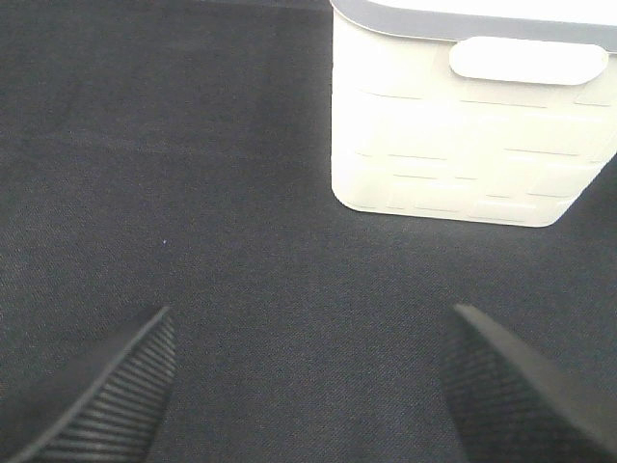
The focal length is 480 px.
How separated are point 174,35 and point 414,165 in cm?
39.8

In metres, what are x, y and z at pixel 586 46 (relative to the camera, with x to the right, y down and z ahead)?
(0.163, -0.098, 0.285)

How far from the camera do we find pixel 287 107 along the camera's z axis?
545mm

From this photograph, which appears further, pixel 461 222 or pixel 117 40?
pixel 117 40

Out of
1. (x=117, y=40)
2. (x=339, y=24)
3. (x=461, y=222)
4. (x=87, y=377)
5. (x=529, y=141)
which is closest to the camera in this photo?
(x=87, y=377)

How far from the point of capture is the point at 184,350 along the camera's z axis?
36.7cm

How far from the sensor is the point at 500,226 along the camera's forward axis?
0.45 m

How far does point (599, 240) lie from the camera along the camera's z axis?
44.3cm

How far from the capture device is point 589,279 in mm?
417

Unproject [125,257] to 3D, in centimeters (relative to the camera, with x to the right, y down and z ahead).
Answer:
(-15.7, 3.6, 41.6)

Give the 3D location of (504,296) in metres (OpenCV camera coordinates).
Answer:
(0.163, 0.068, 0.404)

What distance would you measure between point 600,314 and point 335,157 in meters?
0.25

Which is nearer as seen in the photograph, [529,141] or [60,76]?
[529,141]

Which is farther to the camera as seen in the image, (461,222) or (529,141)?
(461,222)

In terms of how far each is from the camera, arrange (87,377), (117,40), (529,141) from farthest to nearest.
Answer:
(117,40), (529,141), (87,377)

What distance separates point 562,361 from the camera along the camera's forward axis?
1.212ft

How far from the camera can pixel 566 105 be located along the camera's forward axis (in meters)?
0.32

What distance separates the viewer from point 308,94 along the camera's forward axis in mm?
560

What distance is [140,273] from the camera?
407 mm

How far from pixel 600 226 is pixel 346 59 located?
30.0 centimetres

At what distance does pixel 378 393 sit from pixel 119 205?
11.15 inches

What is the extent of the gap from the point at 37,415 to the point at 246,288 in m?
0.34

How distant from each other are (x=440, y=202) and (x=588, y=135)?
123 mm
